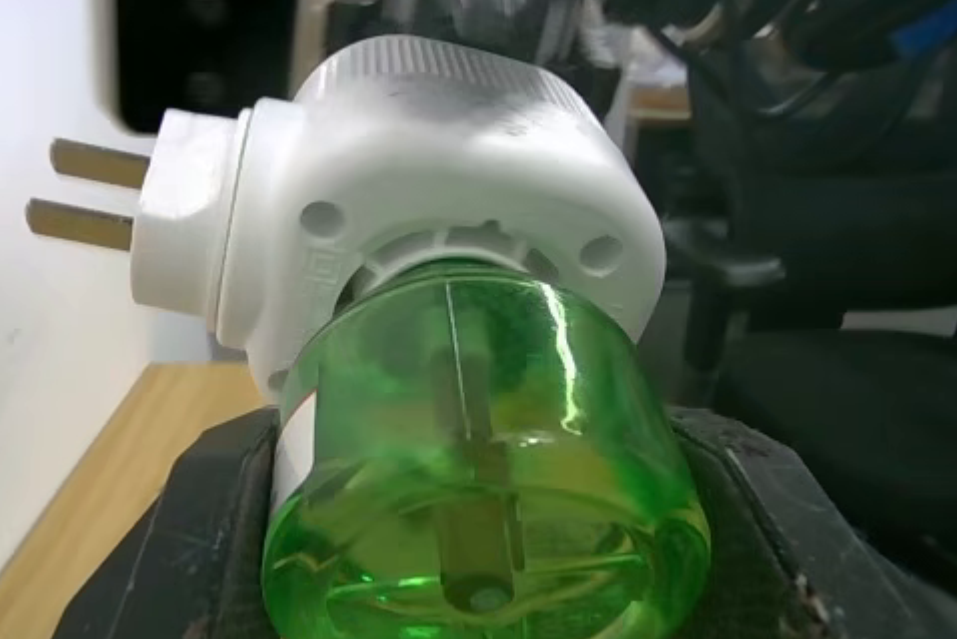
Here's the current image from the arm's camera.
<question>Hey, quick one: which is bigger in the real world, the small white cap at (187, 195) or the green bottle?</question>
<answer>the green bottle</answer>
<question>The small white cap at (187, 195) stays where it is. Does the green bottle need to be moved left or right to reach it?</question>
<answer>left</answer>
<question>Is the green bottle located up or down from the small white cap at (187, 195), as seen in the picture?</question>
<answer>down</answer>
